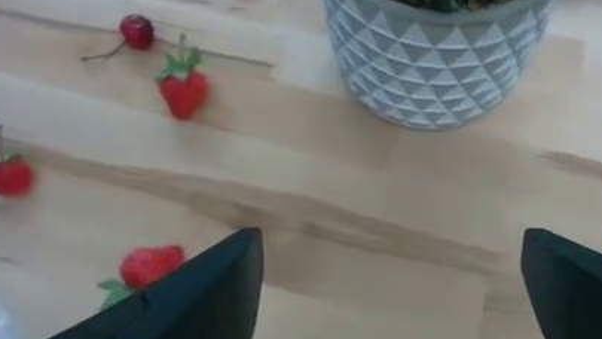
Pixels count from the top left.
Prompt: Find the depth of the spot at pixel <280, 312>. (in cm)
Response: 29.4

Prompt: Find the depth of the spot at pixel <410, 256>. (in cm)
Response: 29.2

Prompt: Find the depth of the spot at pixel <455, 23>. (in cm)
Response: 19.8

Prompt: Find the depth of the spot at pixel <228, 250>. (in cm)
Response: 9.3

Prompt: Find the depth of the spot at pixel <11, 81>. (in cm)
Response: 37.4

Prompt: Find the depth of the spot at pixel <277, 211>. (in cm)
Response: 31.4

